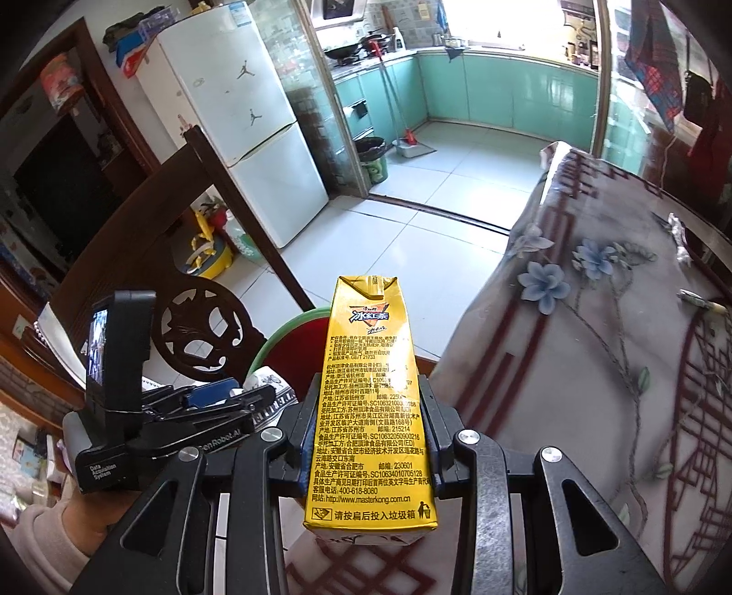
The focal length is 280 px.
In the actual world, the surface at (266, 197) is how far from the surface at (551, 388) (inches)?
roughly 59.0 in

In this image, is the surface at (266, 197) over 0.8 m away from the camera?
Yes.

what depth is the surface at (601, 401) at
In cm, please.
Roughly 17.1 cm from the viewpoint.

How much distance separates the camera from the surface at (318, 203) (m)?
That's 1.657 m.

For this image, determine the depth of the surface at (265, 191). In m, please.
Looks like 1.328 m.

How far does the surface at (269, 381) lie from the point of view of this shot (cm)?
I'd estimate 24.1 cm.

